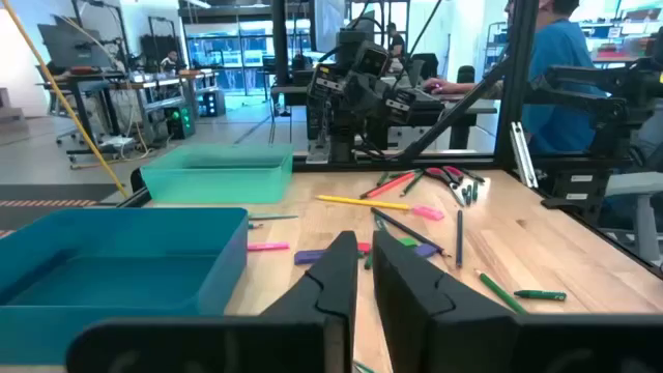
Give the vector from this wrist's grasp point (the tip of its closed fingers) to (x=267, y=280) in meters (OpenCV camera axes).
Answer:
(-0.088, 0.087, 0.284)

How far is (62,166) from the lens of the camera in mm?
3890

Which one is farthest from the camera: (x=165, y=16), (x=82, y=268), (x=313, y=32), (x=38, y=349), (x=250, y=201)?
(x=165, y=16)

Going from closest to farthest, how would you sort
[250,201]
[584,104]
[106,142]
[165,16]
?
[250,201] < [584,104] < [106,142] < [165,16]

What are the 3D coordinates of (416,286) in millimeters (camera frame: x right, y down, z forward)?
(17, 20, 69)

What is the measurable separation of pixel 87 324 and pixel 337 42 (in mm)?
558

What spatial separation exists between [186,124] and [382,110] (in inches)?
206.60

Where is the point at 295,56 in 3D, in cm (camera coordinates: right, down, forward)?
(-15.8, -54.9, 137.8)

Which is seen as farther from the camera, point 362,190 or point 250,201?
point 362,190

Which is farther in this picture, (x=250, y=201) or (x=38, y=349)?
(x=250, y=201)

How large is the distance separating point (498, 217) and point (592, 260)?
0.465 ft

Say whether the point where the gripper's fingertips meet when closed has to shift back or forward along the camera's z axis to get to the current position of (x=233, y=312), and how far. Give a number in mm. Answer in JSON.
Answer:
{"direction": "forward", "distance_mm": 234}

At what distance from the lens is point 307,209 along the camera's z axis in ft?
1.90

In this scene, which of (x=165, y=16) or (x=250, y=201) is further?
(x=165, y=16)

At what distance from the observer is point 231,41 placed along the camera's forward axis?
4.95 metres

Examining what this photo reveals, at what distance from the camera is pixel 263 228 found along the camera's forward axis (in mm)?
516

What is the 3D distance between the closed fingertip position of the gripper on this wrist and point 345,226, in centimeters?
40.9

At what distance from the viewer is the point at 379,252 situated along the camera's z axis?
0.299 feet

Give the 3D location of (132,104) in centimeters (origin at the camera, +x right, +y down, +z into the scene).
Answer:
(-279.9, -118.6, 460.4)

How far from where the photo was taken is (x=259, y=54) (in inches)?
197.05

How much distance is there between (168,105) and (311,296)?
18.670 ft

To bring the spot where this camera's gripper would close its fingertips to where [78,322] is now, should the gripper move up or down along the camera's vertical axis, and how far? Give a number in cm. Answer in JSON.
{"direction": "down", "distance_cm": 8.5}

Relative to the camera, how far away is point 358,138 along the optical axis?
85.7cm

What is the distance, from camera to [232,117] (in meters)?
5.65

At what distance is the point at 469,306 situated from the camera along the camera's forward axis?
0.197 feet

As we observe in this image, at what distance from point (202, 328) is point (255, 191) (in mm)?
581

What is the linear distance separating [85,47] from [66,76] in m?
0.48
